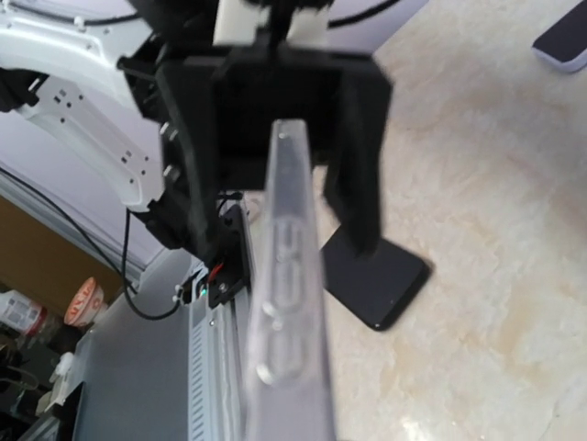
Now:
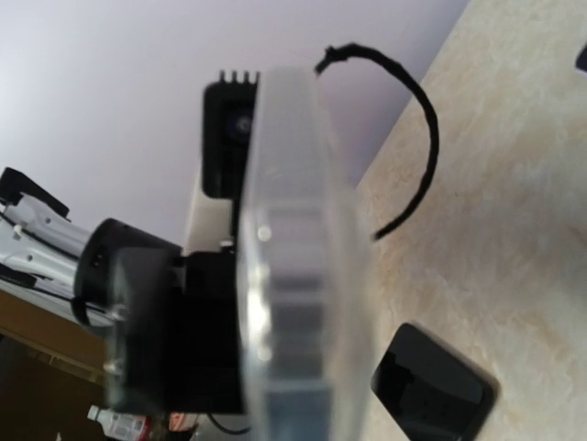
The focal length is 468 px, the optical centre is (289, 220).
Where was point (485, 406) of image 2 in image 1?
[421, 280]
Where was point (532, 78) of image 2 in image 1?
[492, 51]
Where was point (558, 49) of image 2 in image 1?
[519, 34]
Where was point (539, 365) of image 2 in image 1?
[471, 249]
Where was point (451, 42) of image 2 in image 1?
[422, 15]
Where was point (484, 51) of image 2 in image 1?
[452, 26]
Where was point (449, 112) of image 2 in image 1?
[410, 68]
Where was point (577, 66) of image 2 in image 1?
[533, 47]
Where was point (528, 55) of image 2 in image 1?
[492, 35]
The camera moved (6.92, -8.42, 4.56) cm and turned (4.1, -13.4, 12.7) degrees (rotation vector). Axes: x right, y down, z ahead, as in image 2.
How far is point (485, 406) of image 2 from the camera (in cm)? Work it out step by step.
Same point in image 1: (421, 280)
Lens distortion: too large to triangulate
Depth ≈ 28.3 cm
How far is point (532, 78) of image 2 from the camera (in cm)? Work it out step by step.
Same point in image 1: (492, 51)
Lens distortion: too large to triangulate
Depth ≈ 39.3 cm
